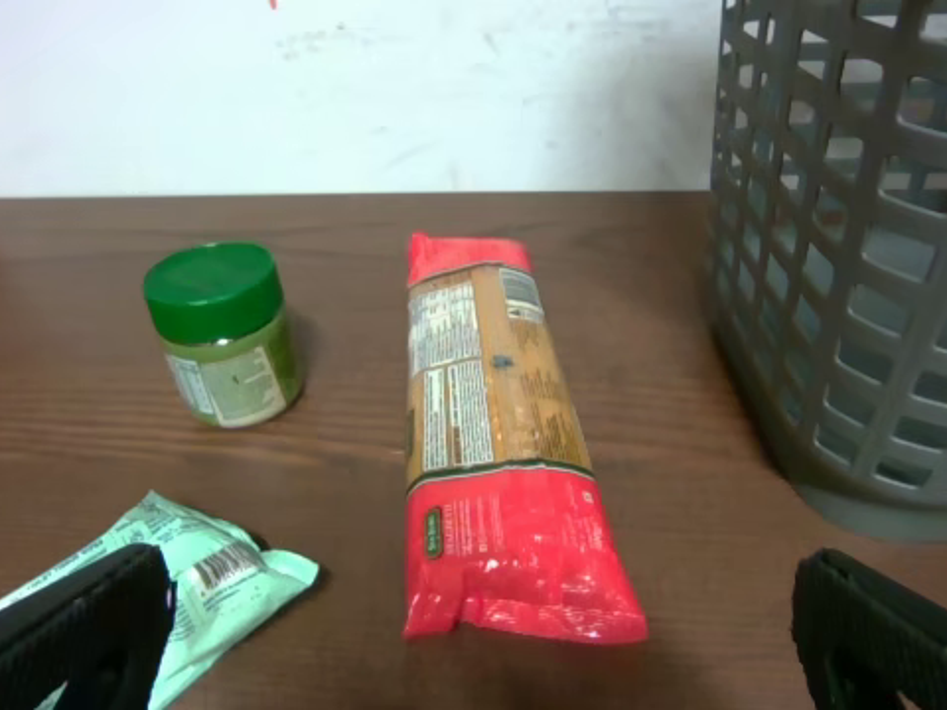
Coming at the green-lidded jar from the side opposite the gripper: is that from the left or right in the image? left
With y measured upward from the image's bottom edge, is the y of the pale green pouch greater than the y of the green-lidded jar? no
